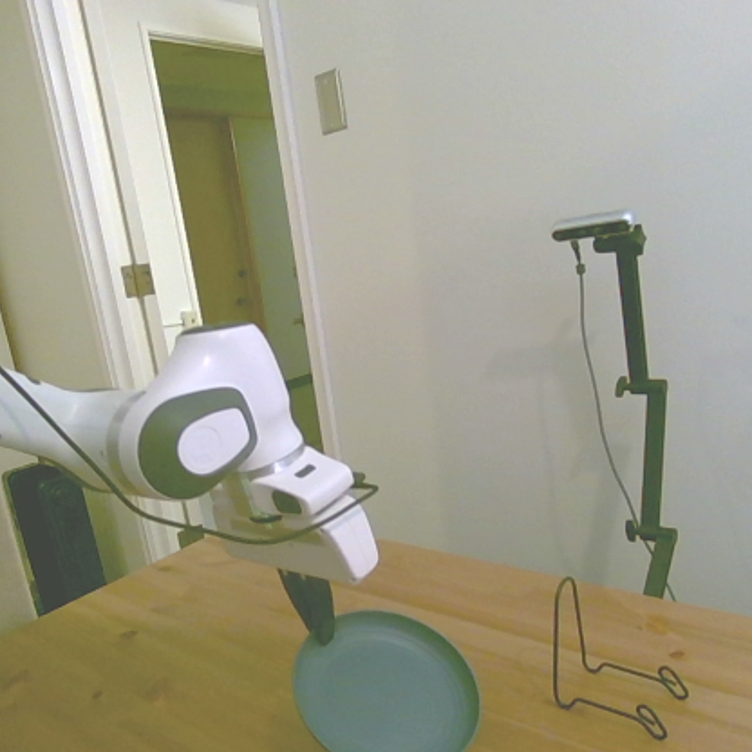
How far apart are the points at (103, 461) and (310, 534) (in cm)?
19.7
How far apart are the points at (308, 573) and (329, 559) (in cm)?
6.0
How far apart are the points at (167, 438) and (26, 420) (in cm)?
13.0
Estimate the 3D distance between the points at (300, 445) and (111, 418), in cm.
17.6
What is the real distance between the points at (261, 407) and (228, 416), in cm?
4.9
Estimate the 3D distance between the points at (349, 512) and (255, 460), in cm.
9.9
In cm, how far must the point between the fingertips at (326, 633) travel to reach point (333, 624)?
1.6
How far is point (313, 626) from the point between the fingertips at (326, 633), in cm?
2.1
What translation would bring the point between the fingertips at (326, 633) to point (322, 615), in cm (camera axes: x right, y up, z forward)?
-0.2, 2.6, -2.5
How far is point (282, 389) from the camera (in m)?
0.660
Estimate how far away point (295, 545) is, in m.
0.692
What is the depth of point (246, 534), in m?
0.743
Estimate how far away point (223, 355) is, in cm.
61.4
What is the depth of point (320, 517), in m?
0.638
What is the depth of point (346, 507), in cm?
65.4
